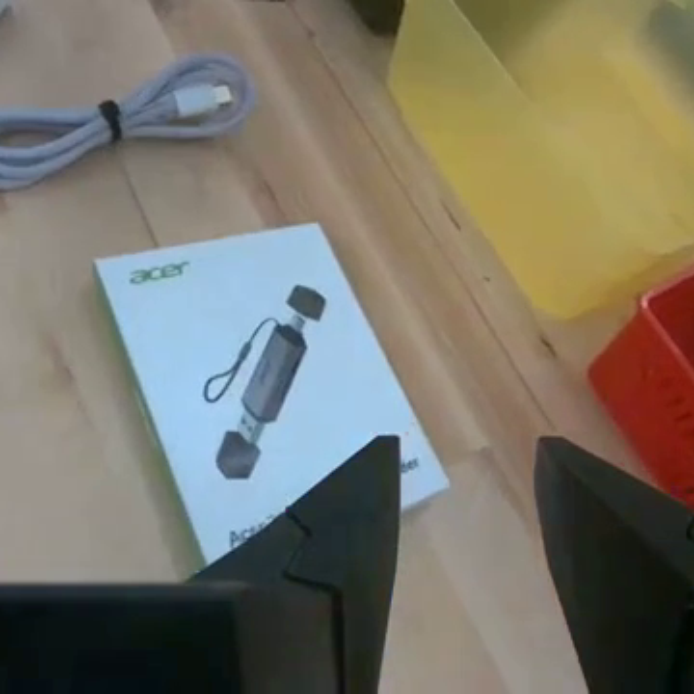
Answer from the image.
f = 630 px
1. Looking at the image, does the yellow bin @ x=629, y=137 sit to the right of the end effector? Reply YES or NO.
YES
2. Is the red basket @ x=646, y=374 on the gripper's right or left side?
Right, that's it.
3. What direction, left or right, puts the gripper in line with the white box @ x=197, y=295?
Hmm, left.
4. Distance the end effector must still advance to draw even with the white box @ x=197, y=295?
0.110 metres in the pointing direction.
5. What is the remaining forward travel for the fingers to reach the red basket?
0.138 metres in the pointing direction.
